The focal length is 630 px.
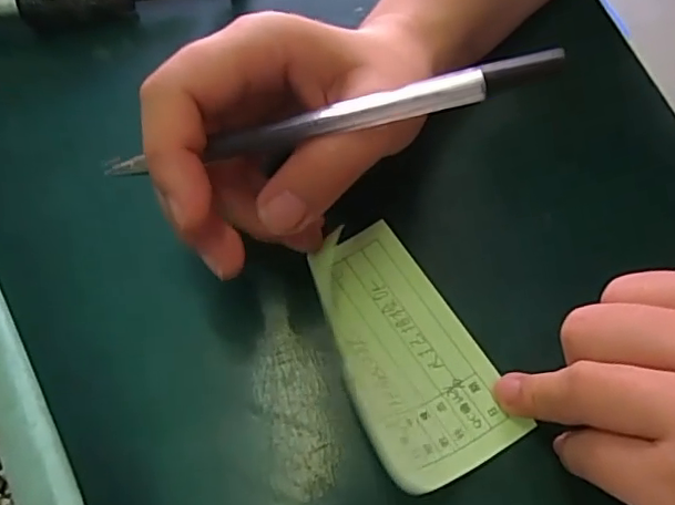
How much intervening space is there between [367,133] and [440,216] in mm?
92

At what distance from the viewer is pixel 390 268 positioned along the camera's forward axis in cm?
24.2

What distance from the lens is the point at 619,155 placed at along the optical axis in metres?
0.273

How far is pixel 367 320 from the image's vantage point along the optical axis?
0.763 feet

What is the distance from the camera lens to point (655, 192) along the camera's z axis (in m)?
0.264

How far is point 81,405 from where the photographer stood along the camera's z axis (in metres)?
0.220

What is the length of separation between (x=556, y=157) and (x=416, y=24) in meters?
0.092

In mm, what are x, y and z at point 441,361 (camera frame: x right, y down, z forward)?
(37, 39, 223)

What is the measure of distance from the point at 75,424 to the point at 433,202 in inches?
6.50

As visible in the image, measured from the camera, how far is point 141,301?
244 mm

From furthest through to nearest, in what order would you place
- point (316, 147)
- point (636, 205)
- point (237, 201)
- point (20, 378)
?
point (636, 205) > point (237, 201) > point (316, 147) > point (20, 378)

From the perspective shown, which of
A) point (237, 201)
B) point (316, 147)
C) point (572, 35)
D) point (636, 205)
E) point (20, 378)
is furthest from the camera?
point (572, 35)

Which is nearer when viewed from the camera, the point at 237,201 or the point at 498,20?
the point at 237,201

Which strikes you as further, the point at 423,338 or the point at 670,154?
the point at 670,154

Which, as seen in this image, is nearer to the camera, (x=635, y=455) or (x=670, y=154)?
(x=635, y=455)

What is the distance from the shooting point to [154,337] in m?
0.239

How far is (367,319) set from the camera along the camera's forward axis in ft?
0.764

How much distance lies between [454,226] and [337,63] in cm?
10.0

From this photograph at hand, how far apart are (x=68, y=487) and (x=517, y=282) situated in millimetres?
185

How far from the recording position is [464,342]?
227mm

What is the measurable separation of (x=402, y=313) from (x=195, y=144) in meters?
0.098

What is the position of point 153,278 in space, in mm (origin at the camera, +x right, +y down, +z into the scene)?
(-72, 10, 248)

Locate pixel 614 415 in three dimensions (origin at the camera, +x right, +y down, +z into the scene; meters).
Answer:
(0.073, 0.043, 0.163)
